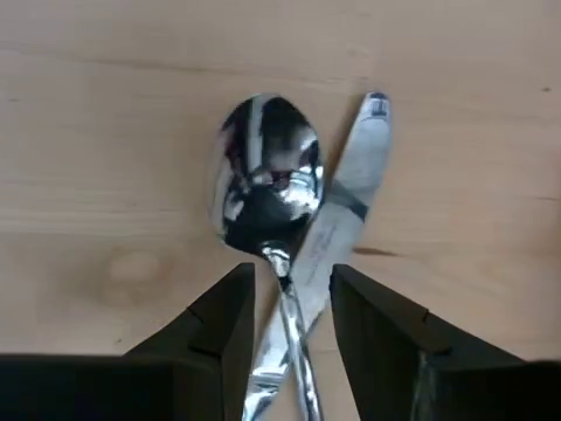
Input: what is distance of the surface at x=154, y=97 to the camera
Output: 9.7 cm
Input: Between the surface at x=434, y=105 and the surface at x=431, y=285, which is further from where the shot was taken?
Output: The surface at x=431, y=285
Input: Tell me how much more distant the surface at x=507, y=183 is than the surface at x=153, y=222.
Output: 3.8 cm
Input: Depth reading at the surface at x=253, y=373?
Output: 13.1 cm
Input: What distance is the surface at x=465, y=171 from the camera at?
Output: 13.8 cm
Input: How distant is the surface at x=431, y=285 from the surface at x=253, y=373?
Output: 7.6 cm
